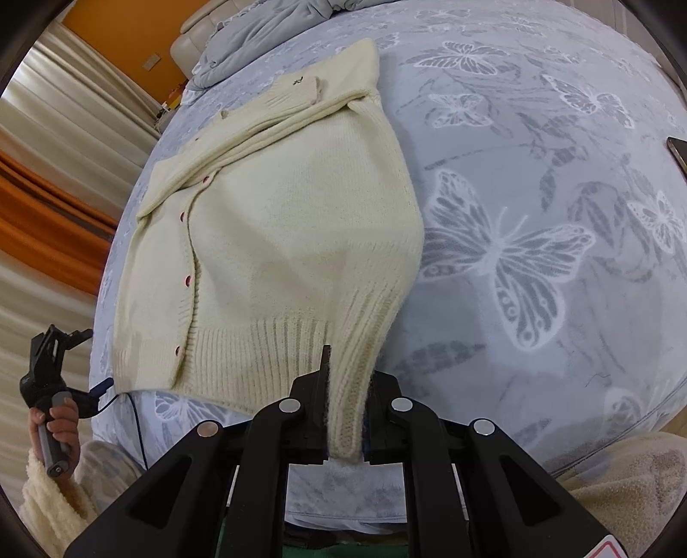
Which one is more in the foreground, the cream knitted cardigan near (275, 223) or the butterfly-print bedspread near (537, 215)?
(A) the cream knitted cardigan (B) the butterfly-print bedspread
B

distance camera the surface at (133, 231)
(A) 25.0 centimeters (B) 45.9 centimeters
B

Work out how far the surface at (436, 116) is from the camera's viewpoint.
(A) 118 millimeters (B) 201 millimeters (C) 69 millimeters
B

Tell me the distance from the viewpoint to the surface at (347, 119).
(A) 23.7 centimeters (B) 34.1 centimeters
A

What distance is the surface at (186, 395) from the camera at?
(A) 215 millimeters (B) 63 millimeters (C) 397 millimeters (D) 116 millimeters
A

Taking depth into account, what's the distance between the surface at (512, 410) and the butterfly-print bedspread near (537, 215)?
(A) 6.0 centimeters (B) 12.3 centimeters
B

